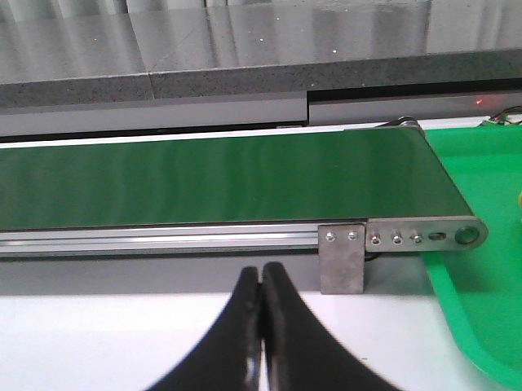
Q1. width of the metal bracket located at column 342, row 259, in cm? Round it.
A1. about 3 cm

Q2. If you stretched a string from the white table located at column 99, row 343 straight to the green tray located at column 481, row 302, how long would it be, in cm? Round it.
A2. about 29 cm

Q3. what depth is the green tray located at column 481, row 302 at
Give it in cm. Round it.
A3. about 30 cm

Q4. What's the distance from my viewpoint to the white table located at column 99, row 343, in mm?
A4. about 312 mm

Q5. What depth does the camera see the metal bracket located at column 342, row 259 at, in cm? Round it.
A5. about 30 cm

